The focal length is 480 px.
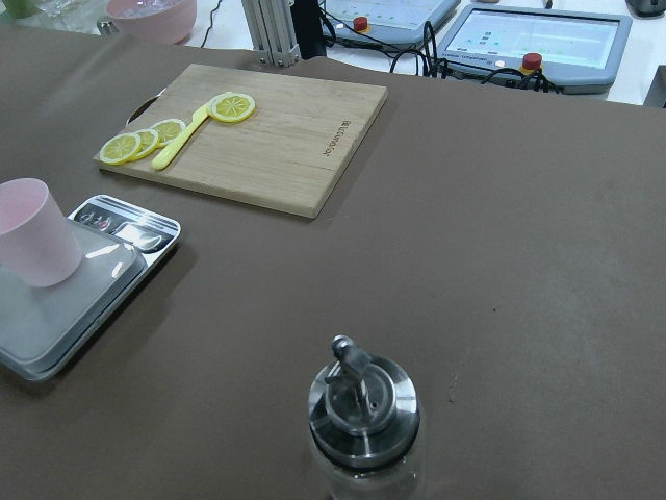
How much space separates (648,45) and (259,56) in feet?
2.191

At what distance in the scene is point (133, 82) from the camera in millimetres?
779

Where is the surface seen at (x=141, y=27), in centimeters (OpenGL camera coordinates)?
(-39.7, 45.4, -98.7)

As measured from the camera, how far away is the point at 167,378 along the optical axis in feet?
1.407

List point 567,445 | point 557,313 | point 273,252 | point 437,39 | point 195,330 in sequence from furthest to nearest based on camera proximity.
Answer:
point 437,39 > point 273,252 > point 195,330 > point 557,313 > point 567,445

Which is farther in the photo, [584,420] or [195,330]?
[195,330]

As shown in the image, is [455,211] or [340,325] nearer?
[340,325]

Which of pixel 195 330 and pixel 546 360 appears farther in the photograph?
pixel 195 330

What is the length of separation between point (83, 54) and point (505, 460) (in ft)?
3.049

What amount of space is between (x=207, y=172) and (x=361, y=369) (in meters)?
0.446

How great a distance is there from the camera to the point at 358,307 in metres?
0.450

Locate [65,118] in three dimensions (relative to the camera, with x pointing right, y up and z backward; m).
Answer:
(-0.414, 0.200, -0.739)

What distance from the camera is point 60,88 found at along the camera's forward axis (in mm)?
802

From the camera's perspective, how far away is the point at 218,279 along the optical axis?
1.620 feet

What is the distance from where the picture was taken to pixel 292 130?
613mm

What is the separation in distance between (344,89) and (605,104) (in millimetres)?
327

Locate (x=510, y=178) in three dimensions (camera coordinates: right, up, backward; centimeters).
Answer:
(19.4, 7.7, -53.0)

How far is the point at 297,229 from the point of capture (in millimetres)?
524

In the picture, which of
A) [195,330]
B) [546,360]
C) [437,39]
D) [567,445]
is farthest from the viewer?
[437,39]

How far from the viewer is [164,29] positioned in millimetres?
1011

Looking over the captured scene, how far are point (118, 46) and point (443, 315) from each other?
78.7 cm

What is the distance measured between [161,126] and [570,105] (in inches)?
20.79

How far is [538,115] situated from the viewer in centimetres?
59.2
